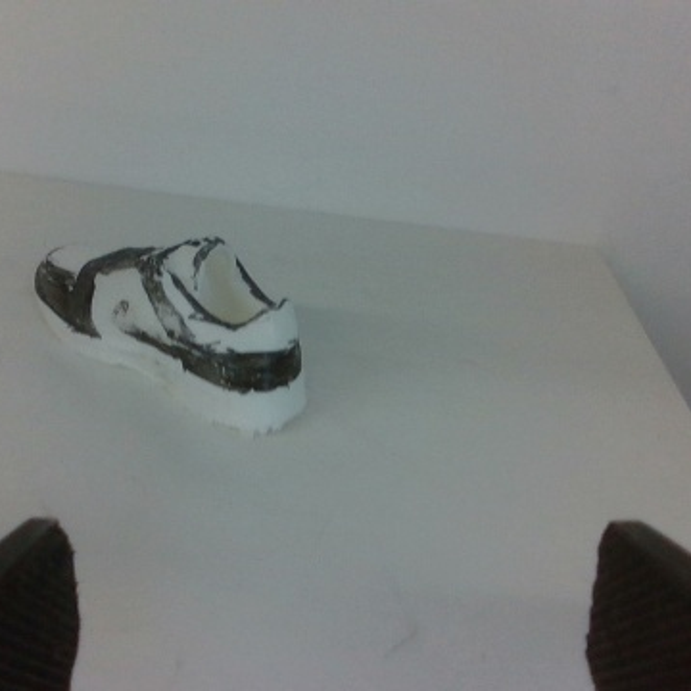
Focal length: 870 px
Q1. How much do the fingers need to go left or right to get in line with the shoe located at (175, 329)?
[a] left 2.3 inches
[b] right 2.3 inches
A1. [a] left 2.3 inches

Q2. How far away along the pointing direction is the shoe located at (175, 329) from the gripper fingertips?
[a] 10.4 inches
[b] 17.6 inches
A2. [a] 10.4 inches

